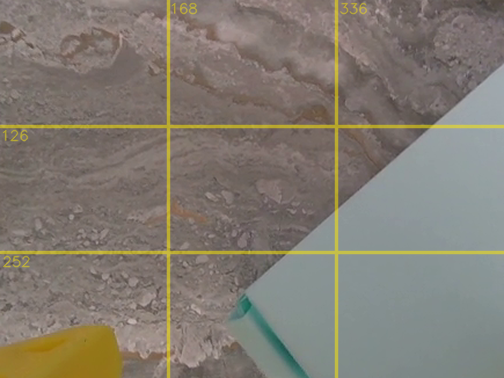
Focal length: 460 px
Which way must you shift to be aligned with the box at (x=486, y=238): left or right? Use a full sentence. In the photo, the box at (x=486, y=238) is found to the right of the gripper.
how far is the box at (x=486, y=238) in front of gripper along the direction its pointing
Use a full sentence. Along the tool axis, the box at (x=486, y=238) sits beyond the tool tip by 28mm.
